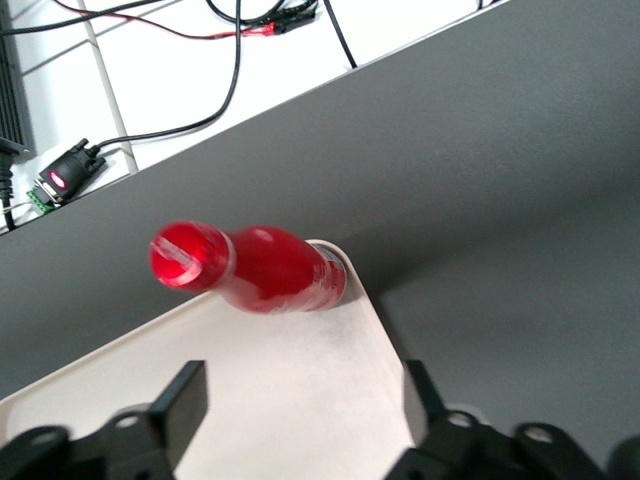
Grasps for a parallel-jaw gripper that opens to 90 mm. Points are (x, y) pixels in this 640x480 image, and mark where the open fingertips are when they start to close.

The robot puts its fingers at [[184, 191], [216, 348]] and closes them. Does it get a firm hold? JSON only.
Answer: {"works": true}

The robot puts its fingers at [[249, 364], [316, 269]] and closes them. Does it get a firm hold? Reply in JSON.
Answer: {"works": false, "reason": "misses"}

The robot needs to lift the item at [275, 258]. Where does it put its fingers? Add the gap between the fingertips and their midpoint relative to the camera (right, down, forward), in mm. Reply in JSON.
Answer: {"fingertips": [[230, 322], [251, 209]], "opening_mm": 49, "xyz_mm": [-36, 11, 165]}

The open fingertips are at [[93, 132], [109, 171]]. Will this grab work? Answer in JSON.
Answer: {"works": true}

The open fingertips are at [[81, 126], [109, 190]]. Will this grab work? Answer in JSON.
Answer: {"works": false, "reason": "blocked"}

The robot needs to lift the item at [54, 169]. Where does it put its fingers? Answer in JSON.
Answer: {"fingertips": [[75, 141], [105, 183]]}

